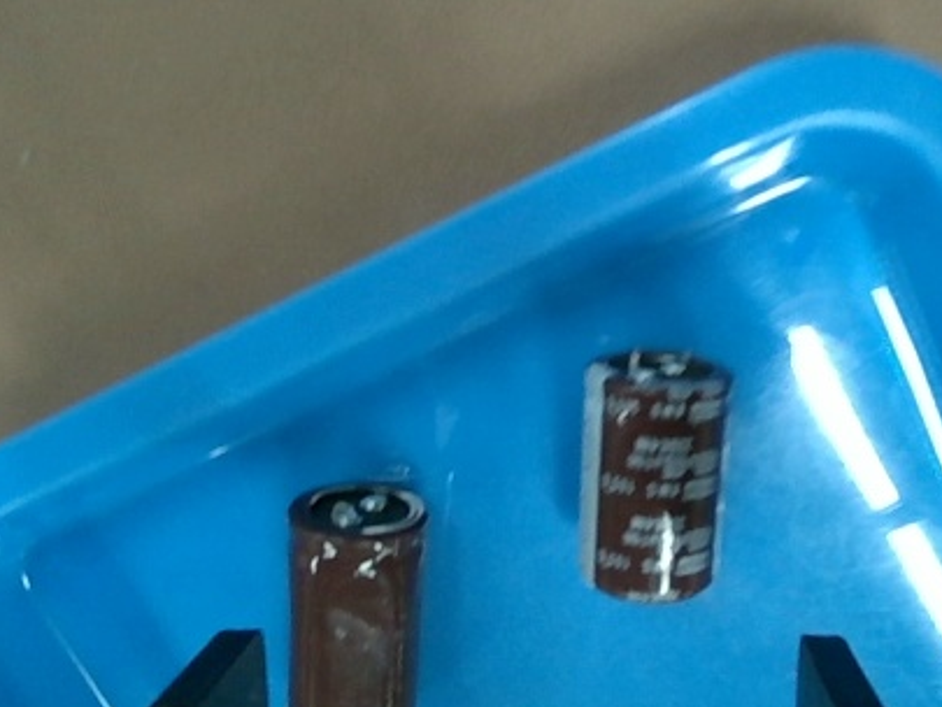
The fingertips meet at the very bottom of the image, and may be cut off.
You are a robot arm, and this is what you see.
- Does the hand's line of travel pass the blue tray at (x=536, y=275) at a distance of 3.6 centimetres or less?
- no
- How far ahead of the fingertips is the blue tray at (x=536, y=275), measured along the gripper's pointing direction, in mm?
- Looks like 15 millimetres.
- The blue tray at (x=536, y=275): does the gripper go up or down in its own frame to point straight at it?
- Move up.
